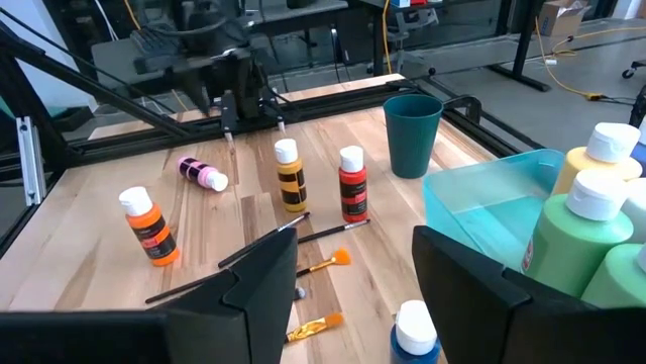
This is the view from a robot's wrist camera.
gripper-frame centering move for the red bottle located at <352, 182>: 1.6 cm to the right; 8.2 cm down
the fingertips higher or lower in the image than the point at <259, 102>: lower
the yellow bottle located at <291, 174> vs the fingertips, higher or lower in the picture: higher
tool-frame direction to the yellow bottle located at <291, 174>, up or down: down
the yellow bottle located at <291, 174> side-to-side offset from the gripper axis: 6.1 cm to the left
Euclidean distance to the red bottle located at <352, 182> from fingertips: 28.2 cm
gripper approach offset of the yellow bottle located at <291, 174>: 30.1 cm
